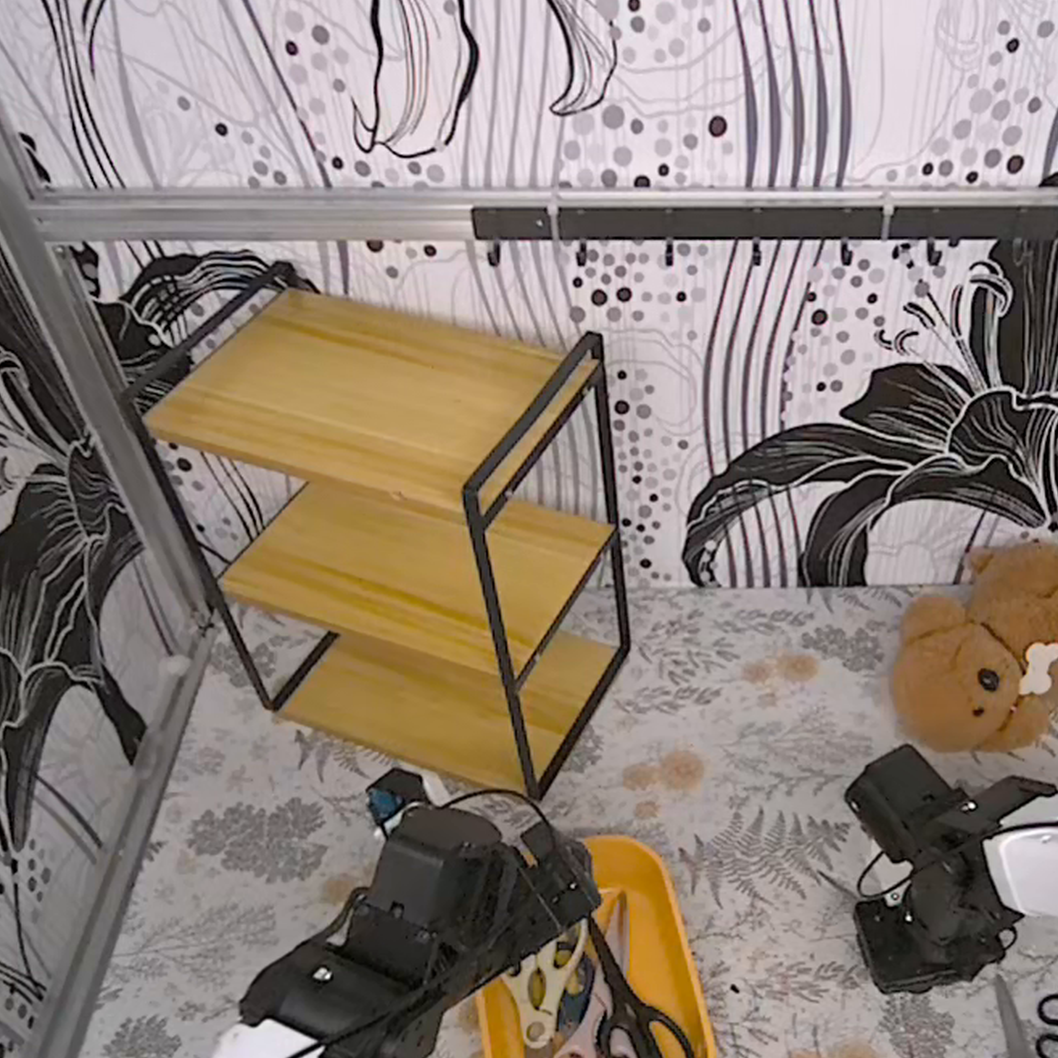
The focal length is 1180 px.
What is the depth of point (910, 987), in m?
0.863
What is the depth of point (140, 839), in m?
1.078
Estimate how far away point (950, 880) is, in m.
0.715
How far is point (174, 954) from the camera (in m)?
0.984
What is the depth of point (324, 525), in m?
1.052
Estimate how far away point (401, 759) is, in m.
1.098
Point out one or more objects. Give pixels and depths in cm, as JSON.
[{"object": "brown teddy bear", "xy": [981, 670], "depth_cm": 103.5}, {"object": "wooden three-tier shelf", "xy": [388, 504], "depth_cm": 81.7}]
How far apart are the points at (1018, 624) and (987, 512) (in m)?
0.176
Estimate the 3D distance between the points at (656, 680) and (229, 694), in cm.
41.8
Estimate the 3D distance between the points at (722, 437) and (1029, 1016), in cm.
59.5
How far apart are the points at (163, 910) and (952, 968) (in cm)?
66.3
